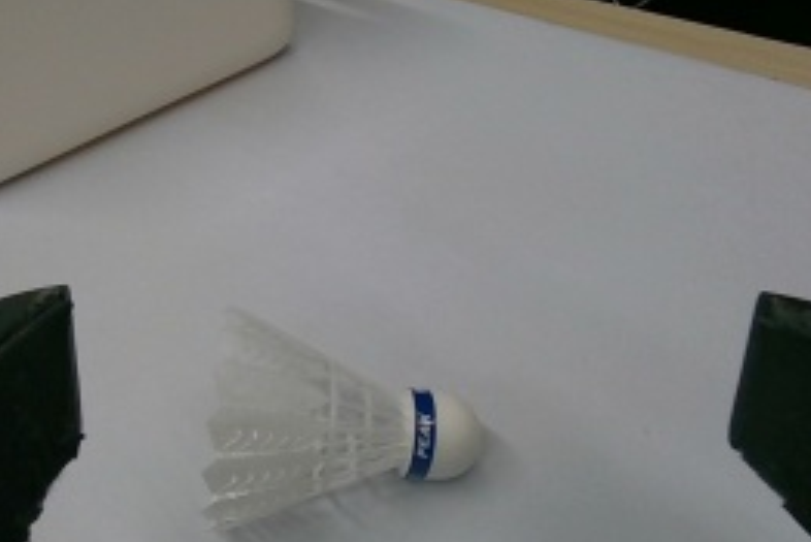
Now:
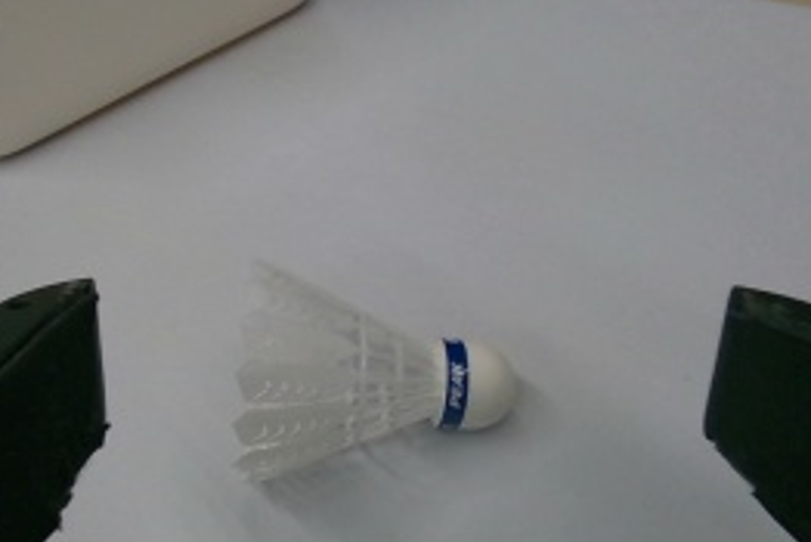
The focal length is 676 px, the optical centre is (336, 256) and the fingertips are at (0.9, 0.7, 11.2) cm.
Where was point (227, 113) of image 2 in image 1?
[202, 156]
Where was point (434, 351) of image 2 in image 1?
[403, 401]
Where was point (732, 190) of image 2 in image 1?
[701, 245]
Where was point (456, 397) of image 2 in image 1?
[423, 447]
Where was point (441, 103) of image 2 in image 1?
[413, 155]
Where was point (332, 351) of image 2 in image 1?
[303, 400]
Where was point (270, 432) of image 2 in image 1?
[239, 481]
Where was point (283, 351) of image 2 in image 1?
[254, 400]
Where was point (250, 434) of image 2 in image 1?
[218, 483]
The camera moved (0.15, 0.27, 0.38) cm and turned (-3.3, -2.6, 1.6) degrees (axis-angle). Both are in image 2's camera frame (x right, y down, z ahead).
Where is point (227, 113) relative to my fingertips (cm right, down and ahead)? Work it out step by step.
Same point in image 1: (202, 156)
Lens distortion: small
With the camera's turn undone = (202, 156) rotated by (3.3, 2.6, -1.6) degrees = (229, 120)
Disparity in y = 120 − 113 = 7 px, too small to triangulate
Estimated depth ≈ 35.6 cm
Right of the camera = (x − centre x) × depth ÷ focal length = (227 − 336) × 35.6 ÷ 676 = -5.7 cm
Down from the camera = (y − centre y) × depth ÷ focal length = (113 − 256) × 35.6 ÷ 676 = -7.5 cm
Offset = (right, down, depth) − fingertips = (-5.7, -7.5, 35.6) − (0.9, 0.7, 11.2) = (-6.6, -8.2, 24.4) cm
Between the fingers? no
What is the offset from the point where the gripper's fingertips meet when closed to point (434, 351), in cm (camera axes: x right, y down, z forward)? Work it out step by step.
Same point in image 1: (403, 401)
Lens distortion: small
With the camera's turn undone = (403, 401) rotated by (3.3, 2.6, -1.6) degrees = (437, 359)
Disparity in y = 359 − 351 = 8 px, too small to triangulate
Estimated depth ≈ 19.9 cm
Right of the camera = (x − centre x) × depth ÷ focal length = (434 − 336) × 19.9 ÷ 676 = 2.9 cm
Down from the camera = (y − centre y) × depth ÷ focal length = (351 − 256) × 19.9 ÷ 676 = 2.8 cm
Offset = (right, down, depth) − fingertips = (2.9, 2.8, 19.9) − (0.9, 0.7, 11.2) = (2.0, 2.1, 8.7) cm
Between the fingers? no
